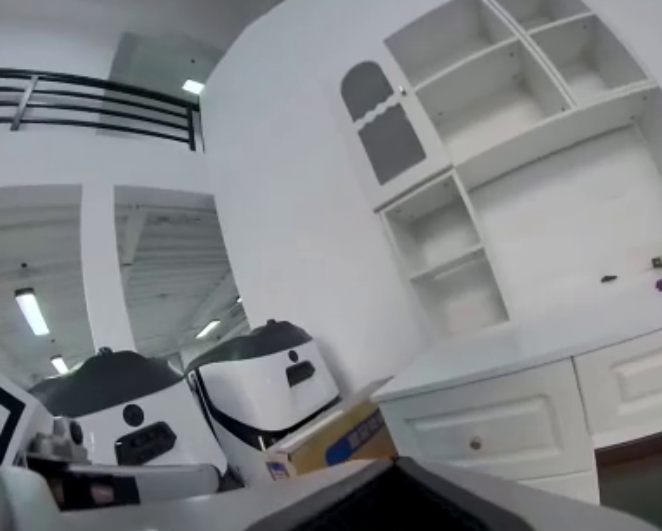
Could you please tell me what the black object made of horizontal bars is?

It is a black railing.

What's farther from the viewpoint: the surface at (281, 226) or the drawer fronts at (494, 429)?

surface at (281, 226)

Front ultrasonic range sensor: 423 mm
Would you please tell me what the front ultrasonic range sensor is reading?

The front ultrasonic range sensor is reading 423 mm.

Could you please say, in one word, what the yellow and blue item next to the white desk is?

Box

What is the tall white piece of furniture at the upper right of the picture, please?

A shelving unit

